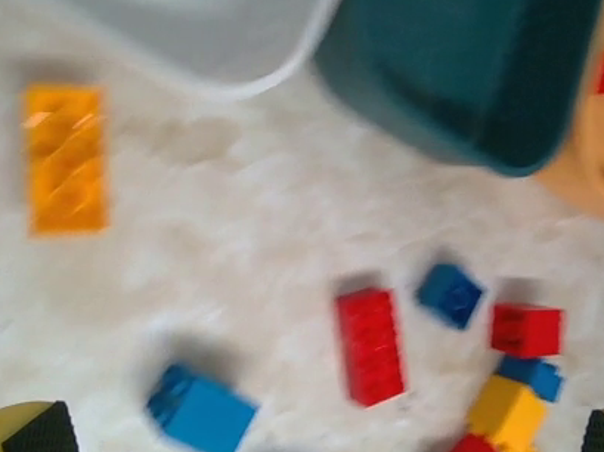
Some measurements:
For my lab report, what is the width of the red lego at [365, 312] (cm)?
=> Roughly 3.1 cm.
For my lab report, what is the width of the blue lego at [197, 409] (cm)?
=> Roughly 3.1 cm.
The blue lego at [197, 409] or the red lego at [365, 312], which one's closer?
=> The blue lego.
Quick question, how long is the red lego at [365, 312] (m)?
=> Roughly 0.066 m.
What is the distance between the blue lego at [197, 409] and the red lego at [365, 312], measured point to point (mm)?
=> Roughly 110 mm.
